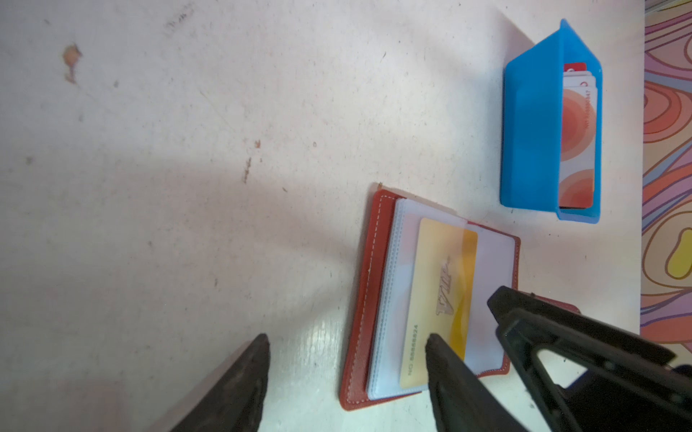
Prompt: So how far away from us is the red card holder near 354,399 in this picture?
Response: 4.7 inches

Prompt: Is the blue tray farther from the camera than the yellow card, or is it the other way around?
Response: the blue tray

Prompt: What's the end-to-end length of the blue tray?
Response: 4.5 inches

